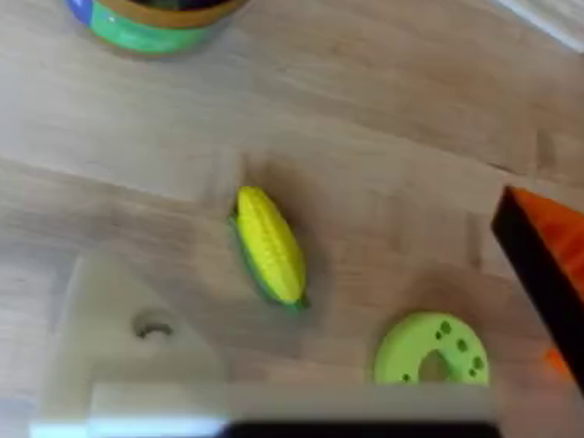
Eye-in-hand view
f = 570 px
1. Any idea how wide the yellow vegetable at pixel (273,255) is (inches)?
1.4
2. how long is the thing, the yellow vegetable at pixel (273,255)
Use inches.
3.5
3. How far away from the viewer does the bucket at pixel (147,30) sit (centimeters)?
33.6
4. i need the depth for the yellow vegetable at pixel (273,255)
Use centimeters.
37.6
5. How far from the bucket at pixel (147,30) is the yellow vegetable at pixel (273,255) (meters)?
0.163
